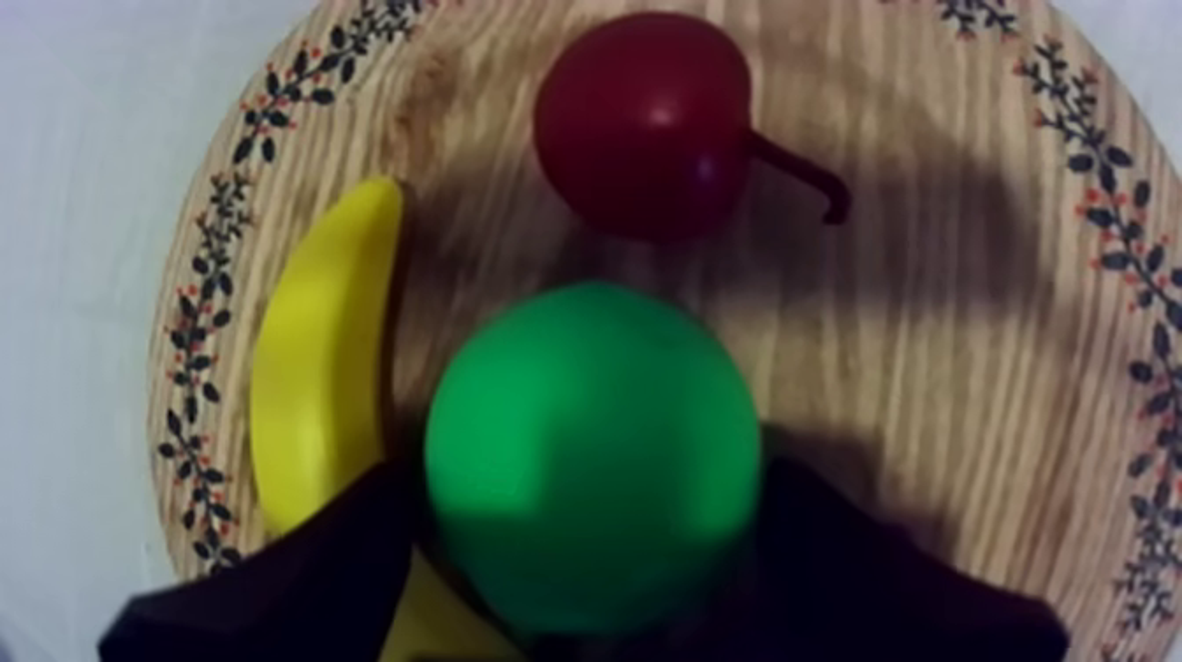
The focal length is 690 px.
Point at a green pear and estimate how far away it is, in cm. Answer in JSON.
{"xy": [590, 460], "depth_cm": 11.5}
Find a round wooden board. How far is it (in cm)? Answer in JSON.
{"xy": [985, 264], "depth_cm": 14.5}
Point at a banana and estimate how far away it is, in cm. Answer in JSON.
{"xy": [317, 370], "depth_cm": 15.0}
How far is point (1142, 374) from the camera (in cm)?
13.2
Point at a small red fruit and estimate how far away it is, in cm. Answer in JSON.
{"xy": [642, 125], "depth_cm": 12.3}
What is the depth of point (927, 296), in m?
0.149
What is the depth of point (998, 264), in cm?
14.4
